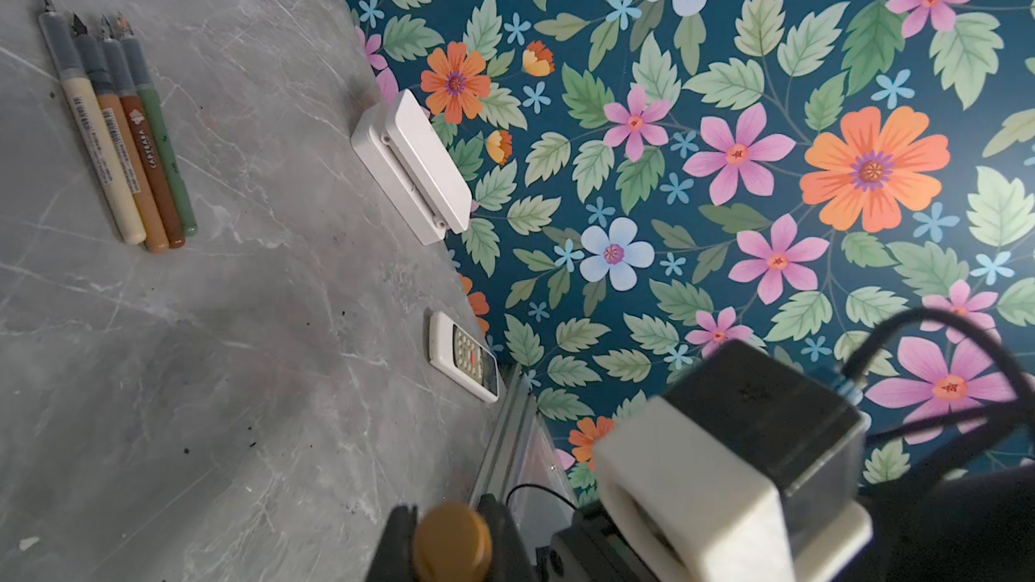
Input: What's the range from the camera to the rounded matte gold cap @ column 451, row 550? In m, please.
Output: 0.073 metres.
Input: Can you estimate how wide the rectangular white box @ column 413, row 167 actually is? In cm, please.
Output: 7.8 centimetres.
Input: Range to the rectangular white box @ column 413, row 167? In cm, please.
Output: 47.3 centimetres.
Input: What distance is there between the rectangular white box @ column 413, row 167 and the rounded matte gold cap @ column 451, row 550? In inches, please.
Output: 16.6 inches.
